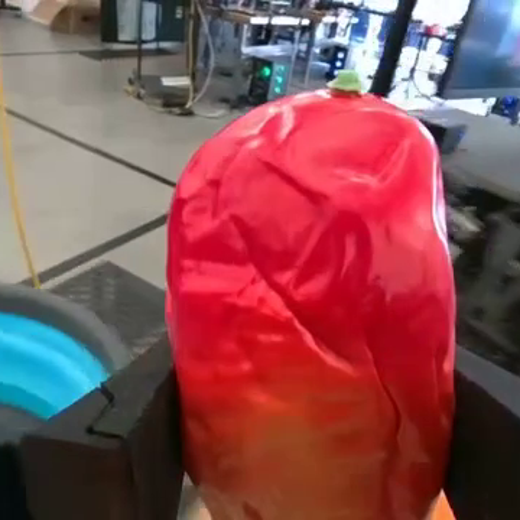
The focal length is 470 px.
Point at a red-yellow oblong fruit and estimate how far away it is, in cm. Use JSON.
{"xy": [309, 275], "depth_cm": 7.1}
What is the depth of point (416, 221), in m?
0.072
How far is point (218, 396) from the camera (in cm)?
7.5
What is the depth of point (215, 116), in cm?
434.8
